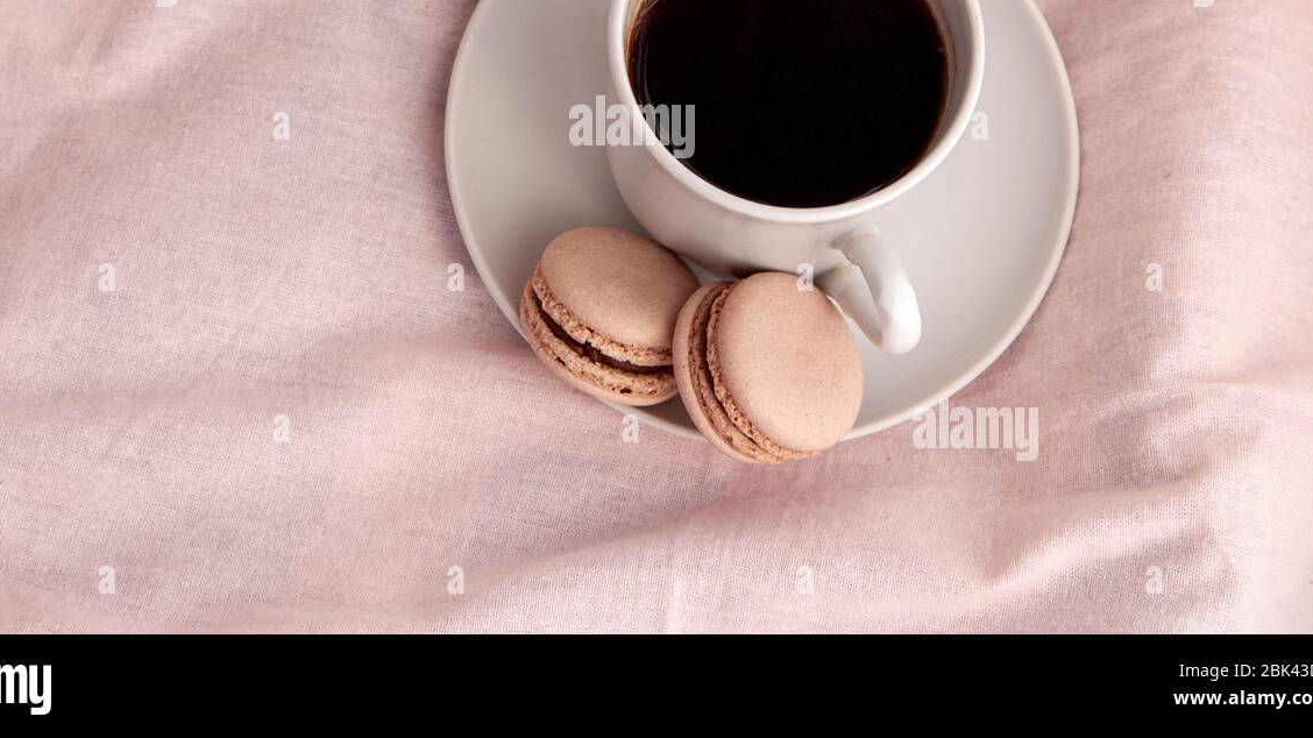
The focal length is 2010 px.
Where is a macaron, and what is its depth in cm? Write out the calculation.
Pixel: (767, 367)
Edges: (693, 295), (838, 440)
Size in pixels = sqrt((838 - 693)**2 + (440 - 295)**2) = 205 px
Physical size ~ 4.7 cm
Distance from the camera = focal length * physical size / size in pixels = 2010 * 4.7 / 205 = 46.1 cm
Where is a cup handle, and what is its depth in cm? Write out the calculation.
Pixel: (874, 290)
Edges: (843, 235), (908, 350)
Size in pixels = sqrt((908 - 843)**2 + (350 - 235)**2) = 132 px
Physical size ~ 2.8 cm
Distance from the camera = focal length * physical size / size in pixels = 2010 * 2.8 / 132 = 42.6 cm
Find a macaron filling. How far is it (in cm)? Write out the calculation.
Pixel: (722, 395)
Edges: (696, 316), (761, 461)
Size in pixels = sqrt((761 - 696)**2 + (461 - 316)**2) = 159 px
Physical size ~ 3.7 cm
Distance from the camera = focal length * physical size / size in pixels = 2010 * 3.7 / 159 = 46.8 cm
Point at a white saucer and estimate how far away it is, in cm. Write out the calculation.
Pixel: (934, 224)
Edges: (461, 42), (1070, 224)
Size in pixels = sqrt((1070 - 461)**2 + (224 - 42)**2) = 636 px
Physical size ~ 15.7 cm
Distance from the camera = focal length * physical size / size in pixels = 2010 * 15.7 / 636 = 49.6 cm
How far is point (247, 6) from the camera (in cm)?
52.2
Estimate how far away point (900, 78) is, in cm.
45.7
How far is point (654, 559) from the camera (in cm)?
49.4
